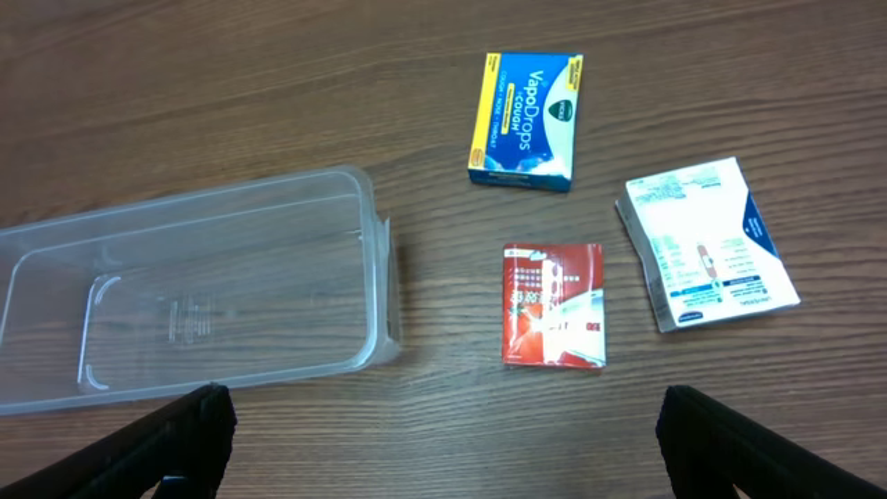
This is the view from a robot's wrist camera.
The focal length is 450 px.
How much lateral travel brings the tool tip in line with the red box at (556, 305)? (Unit: meters) Answer: right by 0.081
